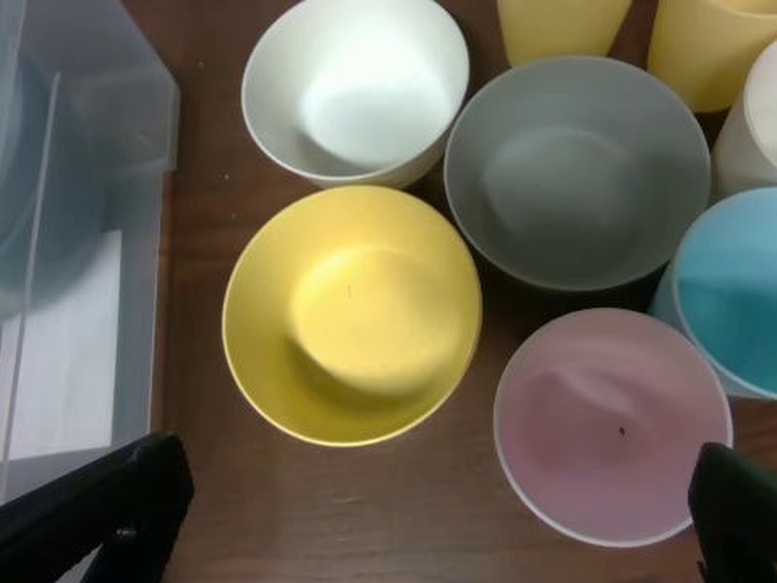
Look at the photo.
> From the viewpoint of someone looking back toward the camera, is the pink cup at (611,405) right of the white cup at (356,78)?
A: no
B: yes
A: no
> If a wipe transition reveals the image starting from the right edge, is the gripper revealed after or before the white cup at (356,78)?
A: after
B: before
B: before
